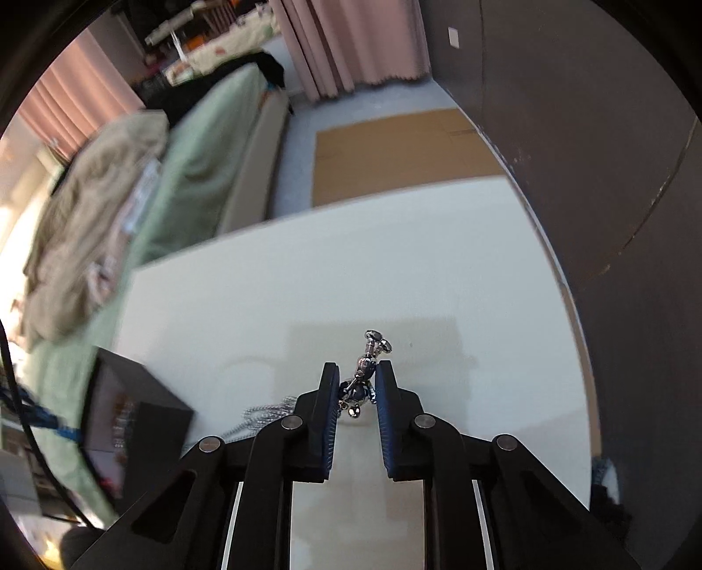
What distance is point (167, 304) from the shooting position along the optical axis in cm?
23.0

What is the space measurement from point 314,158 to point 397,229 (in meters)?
0.972

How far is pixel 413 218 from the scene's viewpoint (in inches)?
7.57

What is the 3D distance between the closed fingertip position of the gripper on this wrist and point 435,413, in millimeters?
51

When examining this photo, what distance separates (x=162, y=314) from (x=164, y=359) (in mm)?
51

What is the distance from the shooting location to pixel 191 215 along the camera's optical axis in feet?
1.420

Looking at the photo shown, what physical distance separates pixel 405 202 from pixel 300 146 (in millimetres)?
1094

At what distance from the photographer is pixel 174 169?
16.14 inches

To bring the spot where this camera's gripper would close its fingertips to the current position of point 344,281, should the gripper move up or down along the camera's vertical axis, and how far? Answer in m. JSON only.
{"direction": "up", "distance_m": 0.051}

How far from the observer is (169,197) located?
37.6cm

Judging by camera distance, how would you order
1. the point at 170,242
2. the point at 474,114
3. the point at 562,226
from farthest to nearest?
the point at 474,114 → the point at 562,226 → the point at 170,242

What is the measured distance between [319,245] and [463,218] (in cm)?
11.1

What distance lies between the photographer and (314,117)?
1166 millimetres

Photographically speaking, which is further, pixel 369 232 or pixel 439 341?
pixel 369 232

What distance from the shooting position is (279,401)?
0.536ft

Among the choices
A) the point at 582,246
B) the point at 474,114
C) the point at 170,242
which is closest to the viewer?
the point at 170,242

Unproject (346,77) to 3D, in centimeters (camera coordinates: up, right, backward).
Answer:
(118.4, -4.2, -106.4)

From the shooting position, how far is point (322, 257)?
200 millimetres

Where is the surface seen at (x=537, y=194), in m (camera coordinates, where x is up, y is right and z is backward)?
(0.309, 0.524, -0.601)

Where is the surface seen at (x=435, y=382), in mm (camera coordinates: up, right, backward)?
(-46, 46, -144)

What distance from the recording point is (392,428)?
0.254 feet

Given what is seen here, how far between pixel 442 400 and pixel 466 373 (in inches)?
0.81

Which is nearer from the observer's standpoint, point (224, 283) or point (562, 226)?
point (224, 283)

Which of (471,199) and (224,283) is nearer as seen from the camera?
(471,199)

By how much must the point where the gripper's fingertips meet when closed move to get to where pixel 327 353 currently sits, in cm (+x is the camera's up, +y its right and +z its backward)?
(0.4, -1.8, -4.0)

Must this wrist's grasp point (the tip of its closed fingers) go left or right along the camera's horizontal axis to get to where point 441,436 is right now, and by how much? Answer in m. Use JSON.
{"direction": "right", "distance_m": 0.025}

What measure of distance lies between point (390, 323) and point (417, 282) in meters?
0.033
